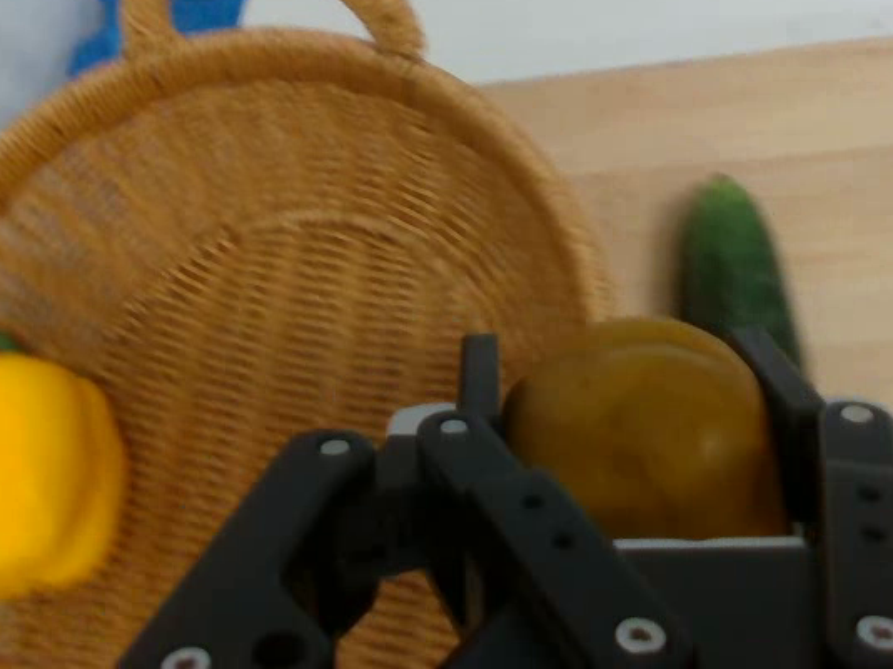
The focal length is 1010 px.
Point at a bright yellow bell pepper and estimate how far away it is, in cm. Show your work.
Pixel: (10, 476)
Opposite edges: (22, 356), (22, 598)
Size in pixels = 598 - 356 = 242 px
Real size ≈ 7.9 cm
Distance from the camera = focal length * real size / size in pixels = 1010 * 7.9 / 242 = 33.0 cm
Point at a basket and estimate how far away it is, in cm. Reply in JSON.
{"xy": [254, 219], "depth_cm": 39.5}
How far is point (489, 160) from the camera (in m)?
0.327
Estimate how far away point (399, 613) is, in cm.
33.4
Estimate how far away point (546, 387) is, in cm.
16.7
